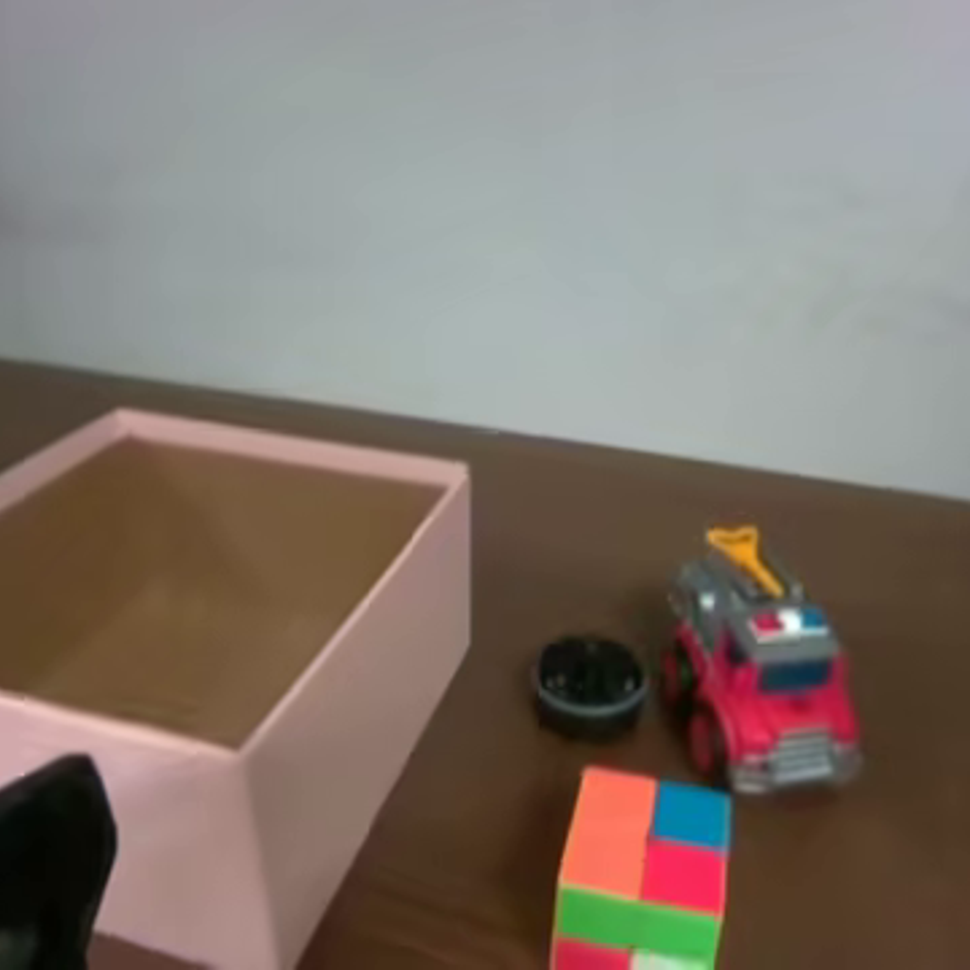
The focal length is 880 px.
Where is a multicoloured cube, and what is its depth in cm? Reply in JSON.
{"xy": [639, 906], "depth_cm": 26.3}
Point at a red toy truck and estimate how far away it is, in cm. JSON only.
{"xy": [753, 664], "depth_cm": 34.6}
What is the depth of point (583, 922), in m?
0.273
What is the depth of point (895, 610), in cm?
48.5
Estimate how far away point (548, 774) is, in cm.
37.0
